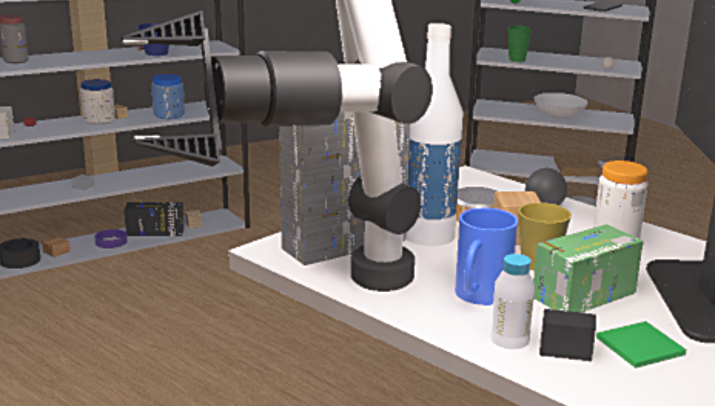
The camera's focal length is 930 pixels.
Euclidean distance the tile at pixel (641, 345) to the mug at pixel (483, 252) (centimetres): 22
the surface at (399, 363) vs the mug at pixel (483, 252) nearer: mug at pixel (483, 252)
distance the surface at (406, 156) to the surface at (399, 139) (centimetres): 3
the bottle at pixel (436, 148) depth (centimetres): 126
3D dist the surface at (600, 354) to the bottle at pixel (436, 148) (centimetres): 37
